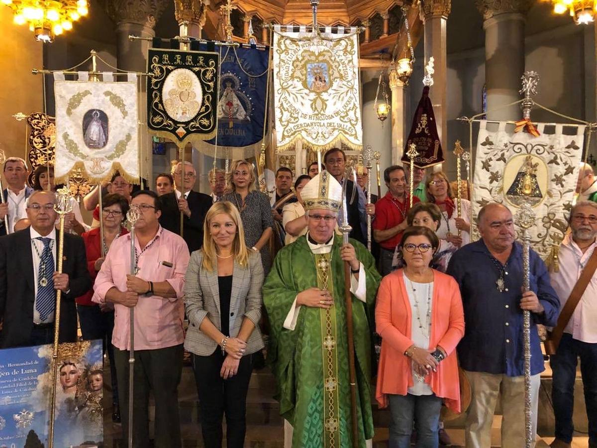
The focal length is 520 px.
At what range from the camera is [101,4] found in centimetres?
1149

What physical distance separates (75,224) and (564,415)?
180 inches

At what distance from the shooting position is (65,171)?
4570mm

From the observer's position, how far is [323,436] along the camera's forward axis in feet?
11.6

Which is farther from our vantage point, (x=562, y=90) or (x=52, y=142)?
(x=562, y=90)

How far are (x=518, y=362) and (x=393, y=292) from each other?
0.98 meters

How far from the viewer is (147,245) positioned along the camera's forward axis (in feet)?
12.5

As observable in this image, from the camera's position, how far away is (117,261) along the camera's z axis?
3.75 metres

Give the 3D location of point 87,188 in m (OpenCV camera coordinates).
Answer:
(-3.04, -0.51, 7.52)

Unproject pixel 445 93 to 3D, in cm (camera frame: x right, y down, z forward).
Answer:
(257, -229, 916)

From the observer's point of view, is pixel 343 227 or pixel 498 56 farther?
pixel 498 56

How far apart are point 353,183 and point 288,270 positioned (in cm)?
176

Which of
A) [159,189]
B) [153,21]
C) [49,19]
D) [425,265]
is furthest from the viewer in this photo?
[153,21]

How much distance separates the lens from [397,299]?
3342 millimetres

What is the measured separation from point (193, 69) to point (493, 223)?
3127mm

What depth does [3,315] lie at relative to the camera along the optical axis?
3.75m

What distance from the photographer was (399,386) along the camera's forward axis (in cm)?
326

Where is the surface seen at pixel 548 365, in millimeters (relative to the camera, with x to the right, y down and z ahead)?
(2528, 1428, 5270)

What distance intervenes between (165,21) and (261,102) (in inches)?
391

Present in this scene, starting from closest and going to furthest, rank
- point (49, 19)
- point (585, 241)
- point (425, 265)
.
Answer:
point (425, 265), point (585, 241), point (49, 19)

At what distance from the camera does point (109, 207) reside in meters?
4.37

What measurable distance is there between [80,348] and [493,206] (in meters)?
3.15
